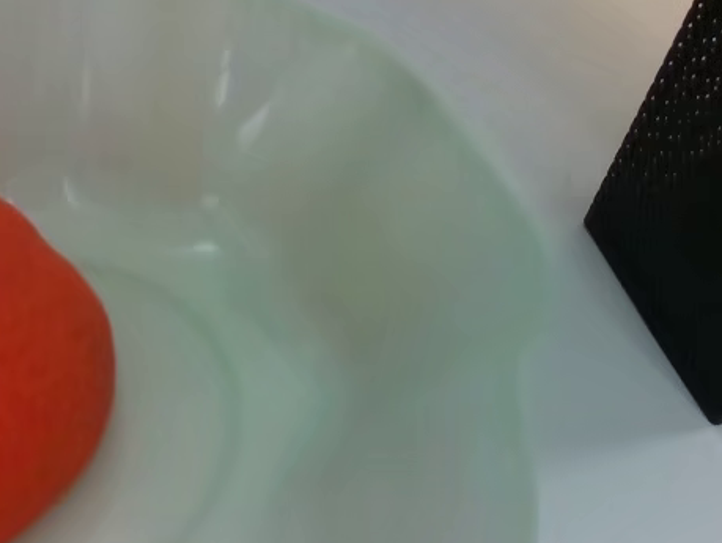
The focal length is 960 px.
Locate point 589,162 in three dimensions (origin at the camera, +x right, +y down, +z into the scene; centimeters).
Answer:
(7.3, -3.5, 30.8)

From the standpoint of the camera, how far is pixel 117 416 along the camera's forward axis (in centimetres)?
23.2

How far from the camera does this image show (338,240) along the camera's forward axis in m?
0.257

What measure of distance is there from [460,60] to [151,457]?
176mm

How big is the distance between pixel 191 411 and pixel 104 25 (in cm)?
10.3

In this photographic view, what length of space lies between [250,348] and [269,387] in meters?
0.013

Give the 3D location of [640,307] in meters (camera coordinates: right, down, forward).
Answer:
(0.078, 0.010, 0.269)

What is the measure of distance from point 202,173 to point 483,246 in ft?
0.284

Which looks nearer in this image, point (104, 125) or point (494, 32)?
point (104, 125)

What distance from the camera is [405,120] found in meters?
0.246

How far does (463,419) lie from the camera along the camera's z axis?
214 millimetres

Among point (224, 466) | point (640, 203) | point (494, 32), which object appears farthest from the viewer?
point (494, 32)

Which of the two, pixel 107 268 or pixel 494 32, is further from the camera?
pixel 494 32

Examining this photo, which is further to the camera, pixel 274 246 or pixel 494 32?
pixel 494 32

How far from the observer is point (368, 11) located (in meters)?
0.340

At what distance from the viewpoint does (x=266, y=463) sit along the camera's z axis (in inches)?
9.08

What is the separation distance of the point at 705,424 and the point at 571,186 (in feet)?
0.280

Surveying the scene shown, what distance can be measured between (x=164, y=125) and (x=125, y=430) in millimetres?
85

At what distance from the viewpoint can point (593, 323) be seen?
0.270 metres

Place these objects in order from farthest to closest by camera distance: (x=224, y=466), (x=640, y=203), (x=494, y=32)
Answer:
(x=494, y=32) → (x=640, y=203) → (x=224, y=466)

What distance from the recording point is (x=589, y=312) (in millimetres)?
272

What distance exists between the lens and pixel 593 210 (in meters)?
0.282

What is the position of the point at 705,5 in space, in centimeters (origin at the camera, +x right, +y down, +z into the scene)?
(7.8, -6.0, 21.9)
